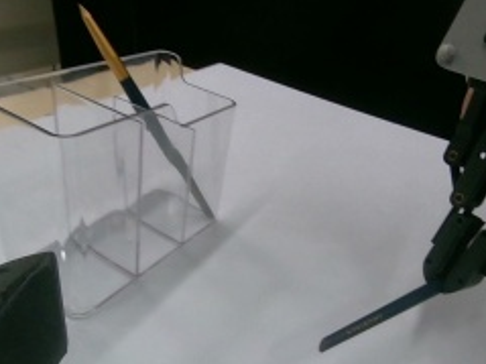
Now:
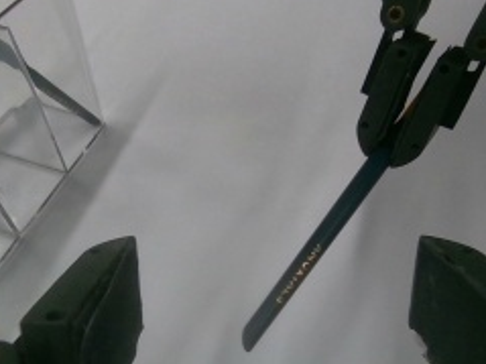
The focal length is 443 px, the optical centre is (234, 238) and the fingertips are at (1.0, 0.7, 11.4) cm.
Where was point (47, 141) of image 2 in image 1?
[173, 219]
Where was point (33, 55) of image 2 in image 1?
[197, 154]
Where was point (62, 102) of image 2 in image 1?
[194, 194]
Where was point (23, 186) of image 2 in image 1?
[147, 244]
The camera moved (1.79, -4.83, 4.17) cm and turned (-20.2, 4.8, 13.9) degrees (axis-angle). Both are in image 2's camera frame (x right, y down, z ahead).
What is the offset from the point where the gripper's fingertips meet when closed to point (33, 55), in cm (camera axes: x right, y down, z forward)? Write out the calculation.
Same point in image 1: (197, 154)
Lens distortion: small
With the camera's turn undone = (197, 154) rotated by (20.2, -4.8, -13.9) degrees = (108, -9)
Parallax in x = 108 - 33 = 75 px
Pixels from centre = 108 - 234 = -126 px
Depth = (focal length * move right - pixels from centre * move ahead) / parallax = (443 * 1.79 - (-126) * 4.17) / 75 = (792.97 - (-525.42)) / 75 = 1318.39 / 75 = 17.6 cm
Right of the camera = (x - centre x) * depth / focal length = (33 - 234) * 17.6 / 443 = -8.0 cm
Down from the camera = (y - centre y) * depth / focal length = (55 - 238) * 17.6 / 443 = -7.3 cm
From the fingertips = (right, down, depth) - fingertips = (-8.0, -7.3, 17.6) - (1.0, 0.7, 11.4) = (-9.0, -8.0, 6.2) cm
If I closed now, would that point be between the fingertips? no
